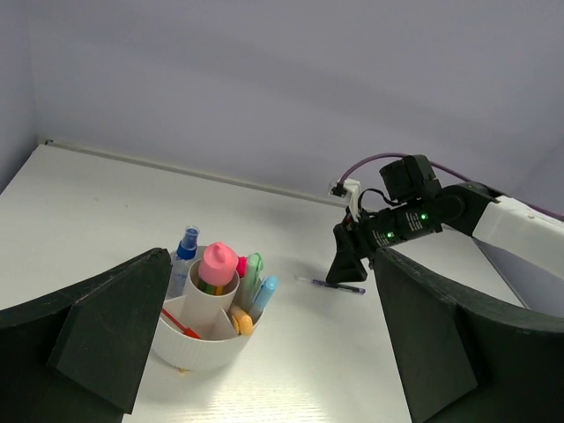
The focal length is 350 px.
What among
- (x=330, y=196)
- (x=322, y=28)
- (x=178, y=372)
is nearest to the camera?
(x=178, y=372)

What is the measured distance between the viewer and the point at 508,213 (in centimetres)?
41.4

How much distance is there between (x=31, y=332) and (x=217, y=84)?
678mm

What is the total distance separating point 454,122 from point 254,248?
568 millimetres

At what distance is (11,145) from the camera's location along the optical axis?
0.576m

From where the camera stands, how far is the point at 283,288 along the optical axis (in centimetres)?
59.2

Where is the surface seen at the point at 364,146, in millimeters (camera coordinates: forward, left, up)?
(821, -191, 166)

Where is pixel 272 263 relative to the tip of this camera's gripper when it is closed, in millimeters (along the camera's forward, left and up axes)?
(480, 15, -68)

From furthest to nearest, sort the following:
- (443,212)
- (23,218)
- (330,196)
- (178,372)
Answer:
1. (330,196)
2. (23,218)
3. (443,212)
4. (178,372)

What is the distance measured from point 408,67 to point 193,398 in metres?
0.712

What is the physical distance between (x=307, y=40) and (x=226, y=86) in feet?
0.587

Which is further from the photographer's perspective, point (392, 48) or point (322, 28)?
point (392, 48)

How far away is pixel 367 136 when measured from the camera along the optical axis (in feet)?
2.641

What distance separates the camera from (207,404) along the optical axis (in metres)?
0.409

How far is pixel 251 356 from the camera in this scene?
0.478m

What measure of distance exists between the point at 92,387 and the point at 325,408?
43.6cm

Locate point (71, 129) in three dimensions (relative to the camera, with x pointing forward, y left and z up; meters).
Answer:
(0.691, 0.430, 0.177)

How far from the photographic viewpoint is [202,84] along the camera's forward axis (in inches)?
26.60

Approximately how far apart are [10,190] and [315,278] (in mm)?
522

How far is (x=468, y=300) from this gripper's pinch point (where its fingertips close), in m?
0.083

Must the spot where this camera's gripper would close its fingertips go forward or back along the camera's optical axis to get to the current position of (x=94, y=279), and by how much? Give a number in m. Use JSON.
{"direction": "back", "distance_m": 0.045}

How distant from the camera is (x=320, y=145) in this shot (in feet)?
2.637

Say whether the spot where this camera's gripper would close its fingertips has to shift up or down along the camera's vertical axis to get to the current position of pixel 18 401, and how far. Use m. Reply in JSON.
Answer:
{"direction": "down", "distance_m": 0.022}

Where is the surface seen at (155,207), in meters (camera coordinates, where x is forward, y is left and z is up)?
(0.629, 0.235, 0.016)

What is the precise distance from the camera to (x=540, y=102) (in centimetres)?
81.2

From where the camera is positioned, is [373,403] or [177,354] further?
[373,403]

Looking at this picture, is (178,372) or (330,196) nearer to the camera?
(178,372)
